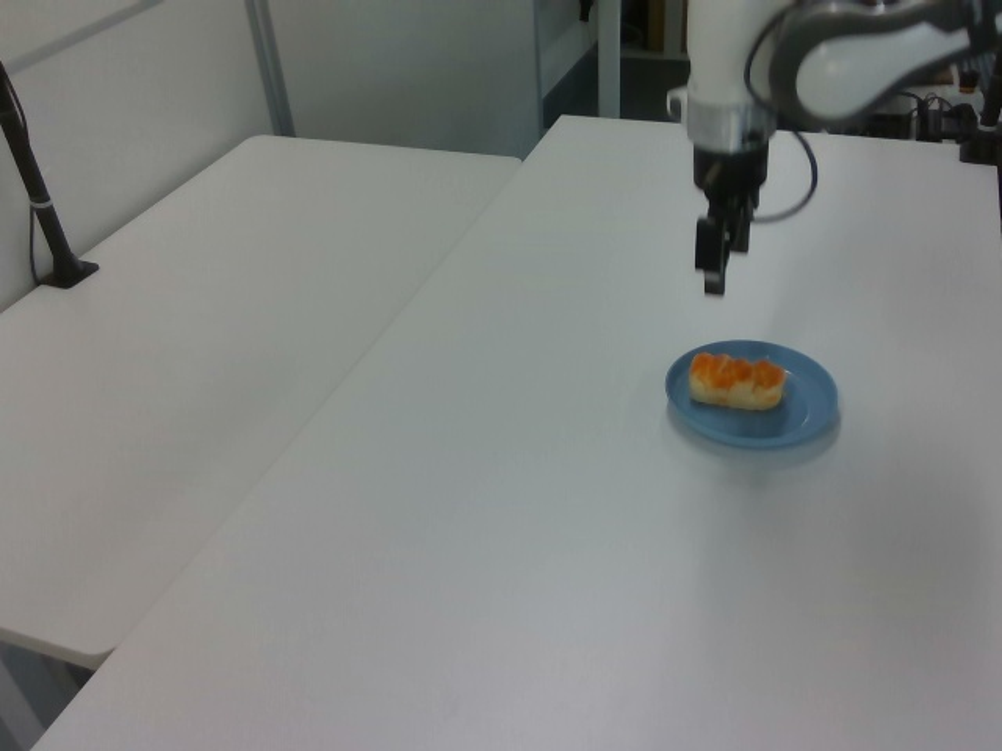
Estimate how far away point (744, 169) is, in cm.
95.1
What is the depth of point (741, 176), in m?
0.955
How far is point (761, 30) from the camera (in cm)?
86.1
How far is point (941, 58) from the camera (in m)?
0.769
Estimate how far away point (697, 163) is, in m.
0.973
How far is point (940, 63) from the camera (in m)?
0.772
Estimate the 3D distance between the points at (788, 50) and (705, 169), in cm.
18.6
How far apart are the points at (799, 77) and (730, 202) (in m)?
0.203
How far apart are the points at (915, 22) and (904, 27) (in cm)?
0.8
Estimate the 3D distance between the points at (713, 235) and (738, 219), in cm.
4.7
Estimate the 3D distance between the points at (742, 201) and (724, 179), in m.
0.065
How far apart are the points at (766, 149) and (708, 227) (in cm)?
9.6
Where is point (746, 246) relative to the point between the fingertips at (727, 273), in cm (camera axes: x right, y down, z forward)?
2.6, -3.2, 1.9
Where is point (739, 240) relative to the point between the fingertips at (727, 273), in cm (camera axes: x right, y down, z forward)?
1.8, -3.9, 1.8
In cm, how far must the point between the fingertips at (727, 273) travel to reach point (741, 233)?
5.1
